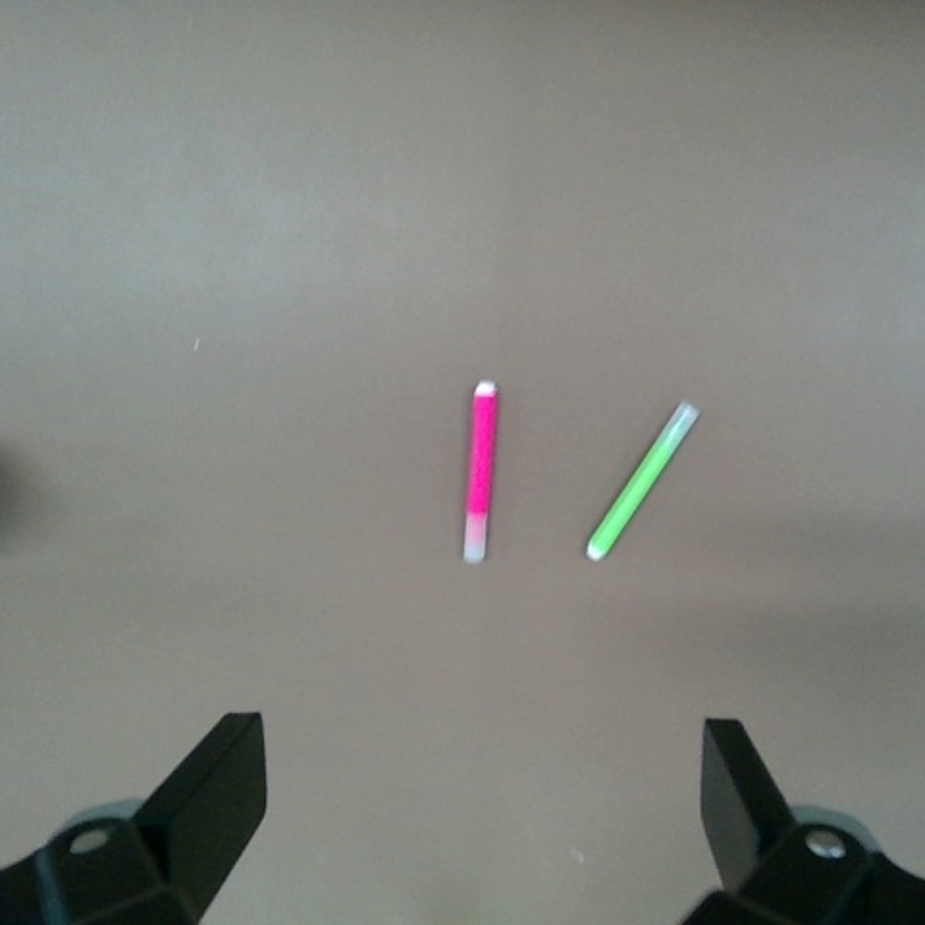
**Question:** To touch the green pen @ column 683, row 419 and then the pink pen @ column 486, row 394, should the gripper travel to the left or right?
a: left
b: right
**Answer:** a

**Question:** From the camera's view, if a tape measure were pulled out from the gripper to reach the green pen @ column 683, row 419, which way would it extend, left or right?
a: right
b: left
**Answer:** a

